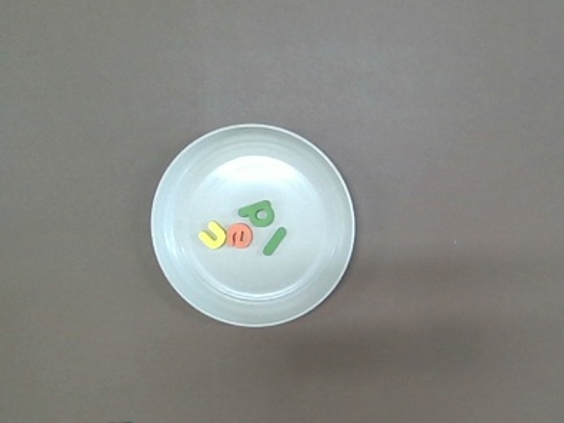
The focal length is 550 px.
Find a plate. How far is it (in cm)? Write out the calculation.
Position in the image: (252, 207)
Opposite edges: (152, 225), (354, 225)
Span in the image = 354 - 152 = 202 px
True span: about 19.8 cm
Distance = focal length * true span / span in the image = 550 * 19.8 / 202 = 53.9 cm
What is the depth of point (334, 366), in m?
0.580
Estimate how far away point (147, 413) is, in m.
0.590
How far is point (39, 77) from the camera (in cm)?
54.3
